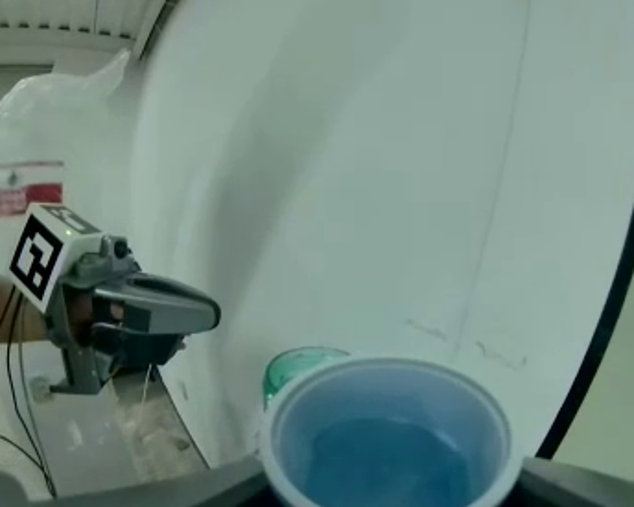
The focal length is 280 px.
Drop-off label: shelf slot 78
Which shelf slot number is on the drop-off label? The drop-off label says shelf slot 78.
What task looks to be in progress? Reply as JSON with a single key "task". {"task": "picking up or moving a cup"}
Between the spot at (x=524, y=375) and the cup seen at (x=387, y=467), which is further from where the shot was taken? The spot at (x=524, y=375)
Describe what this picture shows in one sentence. A wrist-view shot over a white surface shows a translucent blue cup up close, a green cup behind it, and another gripper device with a black-and-white marker cube on the left.
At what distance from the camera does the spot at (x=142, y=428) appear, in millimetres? 1176 mm
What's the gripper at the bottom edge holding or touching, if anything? A translucent blue cup
